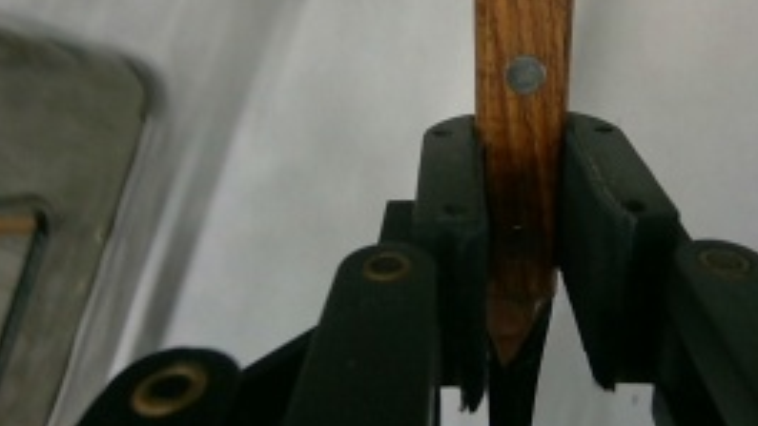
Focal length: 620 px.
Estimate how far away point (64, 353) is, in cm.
16.4
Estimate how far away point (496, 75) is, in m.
0.082
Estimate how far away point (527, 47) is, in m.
0.080
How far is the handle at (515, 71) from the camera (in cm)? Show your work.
Real span ≈ 1.2 cm
Edge pixels: (476, 71), (567, 71)
Apparent span = 567 - 476 = 91 px
Depth = focal length * real span / apparent span = 620 * 1.2 / 91 = 8.2 cm
